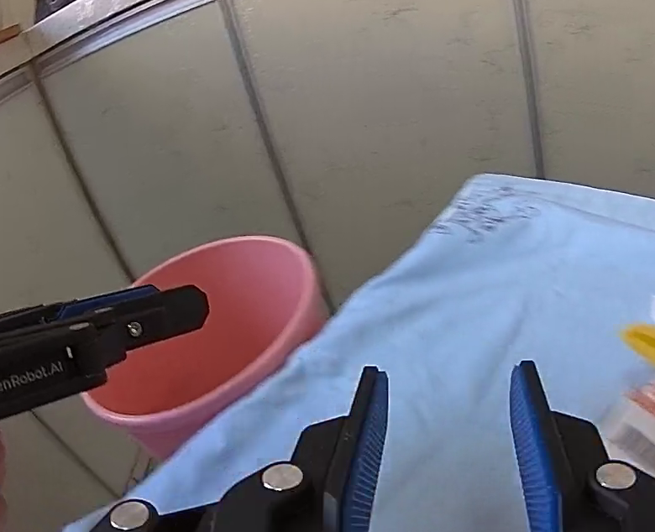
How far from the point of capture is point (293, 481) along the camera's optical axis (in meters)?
0.081

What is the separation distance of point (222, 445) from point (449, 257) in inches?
8.10

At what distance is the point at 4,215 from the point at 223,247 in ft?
1.489

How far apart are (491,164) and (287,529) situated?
737mm

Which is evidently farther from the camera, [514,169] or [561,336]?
[514,169]

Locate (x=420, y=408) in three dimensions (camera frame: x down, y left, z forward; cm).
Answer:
(8.1, -5.1, 28.4)

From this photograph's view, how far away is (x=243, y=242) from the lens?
490mm

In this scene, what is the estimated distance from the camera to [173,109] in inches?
30.16

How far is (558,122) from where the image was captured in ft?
2.227

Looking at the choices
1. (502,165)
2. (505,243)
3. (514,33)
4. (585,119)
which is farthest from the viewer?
(502,165)

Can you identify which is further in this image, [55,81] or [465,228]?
[55,81]

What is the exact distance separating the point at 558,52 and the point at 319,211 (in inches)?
17.38

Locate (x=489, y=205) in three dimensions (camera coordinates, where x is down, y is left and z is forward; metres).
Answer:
(-0.048, -0.126, 0.390)

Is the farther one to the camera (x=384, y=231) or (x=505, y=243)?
(x=384, y=231)

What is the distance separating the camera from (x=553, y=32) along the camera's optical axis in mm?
603

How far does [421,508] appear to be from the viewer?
23.3 centimetres

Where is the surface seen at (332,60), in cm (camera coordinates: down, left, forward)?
(-28.5, 0.1, 68.7)

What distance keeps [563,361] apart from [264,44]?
1.969ft

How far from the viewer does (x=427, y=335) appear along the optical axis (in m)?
0.327

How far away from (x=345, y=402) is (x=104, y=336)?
17.7 cm

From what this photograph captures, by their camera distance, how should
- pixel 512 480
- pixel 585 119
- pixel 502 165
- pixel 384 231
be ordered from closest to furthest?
1. pixel 512 480
2. pixel 585 119
3. pixel 502 165
4. pixel 384 231

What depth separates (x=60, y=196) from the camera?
0.821m

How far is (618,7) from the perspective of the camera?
560 mm
